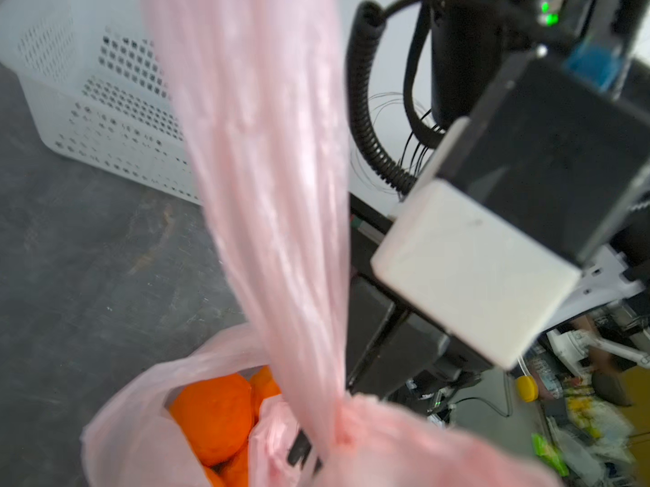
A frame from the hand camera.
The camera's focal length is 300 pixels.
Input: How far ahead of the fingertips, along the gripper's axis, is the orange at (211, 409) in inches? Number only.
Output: 4.6
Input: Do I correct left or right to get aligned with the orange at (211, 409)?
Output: left
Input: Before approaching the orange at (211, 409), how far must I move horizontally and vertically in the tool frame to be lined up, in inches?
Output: left 4.3 and down 5.0
